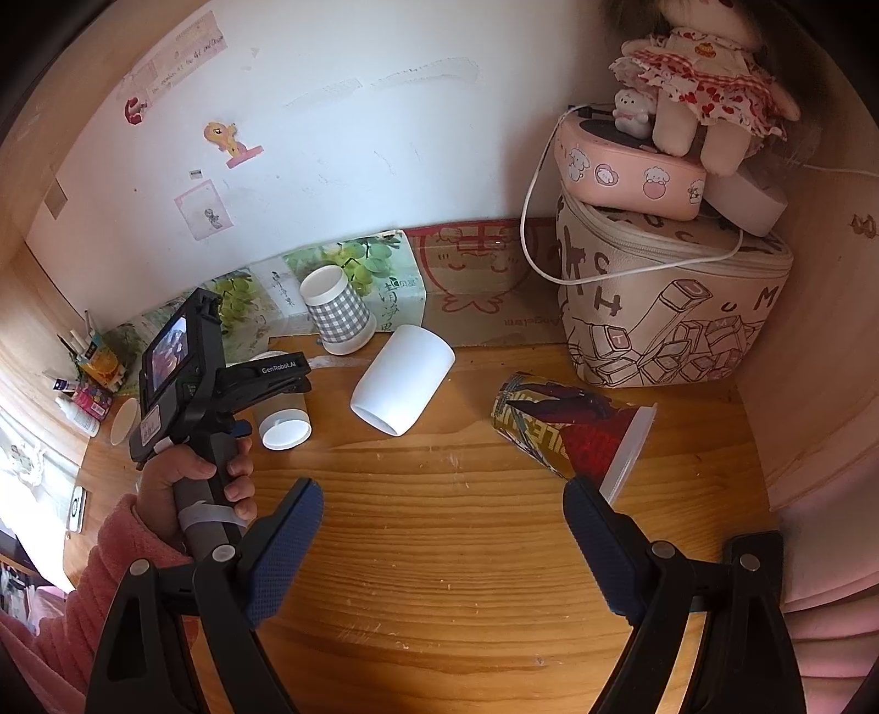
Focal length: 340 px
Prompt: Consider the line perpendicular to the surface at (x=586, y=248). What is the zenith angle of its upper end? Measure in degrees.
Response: 89

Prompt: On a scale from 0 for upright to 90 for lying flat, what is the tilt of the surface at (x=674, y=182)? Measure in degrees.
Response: 9

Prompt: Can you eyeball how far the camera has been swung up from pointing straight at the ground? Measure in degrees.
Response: 40

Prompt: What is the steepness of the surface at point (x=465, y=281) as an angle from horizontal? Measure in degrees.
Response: 81

